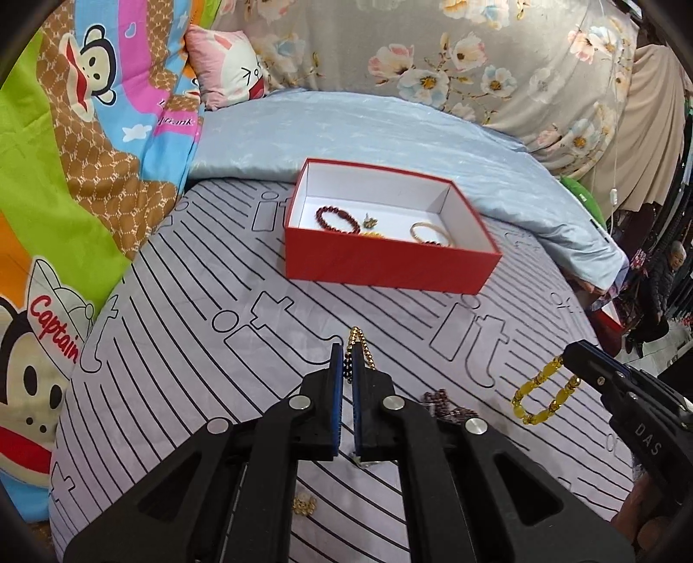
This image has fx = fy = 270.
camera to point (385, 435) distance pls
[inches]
~2.5in.

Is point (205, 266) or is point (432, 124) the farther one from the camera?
Point (432, 124).

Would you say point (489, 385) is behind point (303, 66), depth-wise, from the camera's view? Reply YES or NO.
NO.

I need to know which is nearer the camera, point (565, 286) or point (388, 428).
Point (388, 428).

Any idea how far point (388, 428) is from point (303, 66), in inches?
~47.5in.

